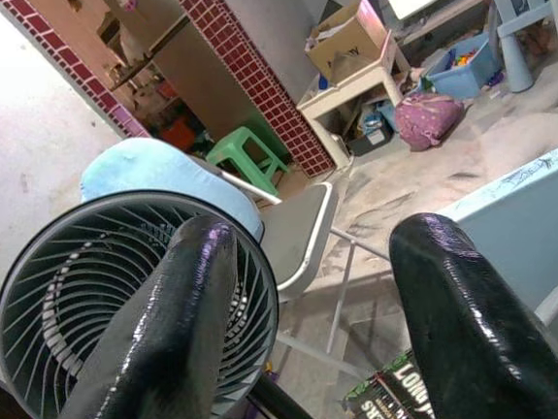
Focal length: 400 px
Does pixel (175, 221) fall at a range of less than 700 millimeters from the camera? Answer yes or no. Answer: Yes.
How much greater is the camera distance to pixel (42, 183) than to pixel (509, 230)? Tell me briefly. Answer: 737 millimeters farther.
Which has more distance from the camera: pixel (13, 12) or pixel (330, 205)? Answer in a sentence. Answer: It would be pixel (13, 12).
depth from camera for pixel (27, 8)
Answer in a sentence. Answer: It's about 1295 millimeters away.
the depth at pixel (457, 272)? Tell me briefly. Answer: About 70 millimeters from the camera.
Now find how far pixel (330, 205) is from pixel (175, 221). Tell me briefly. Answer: Somewhere around 679 millimeters.
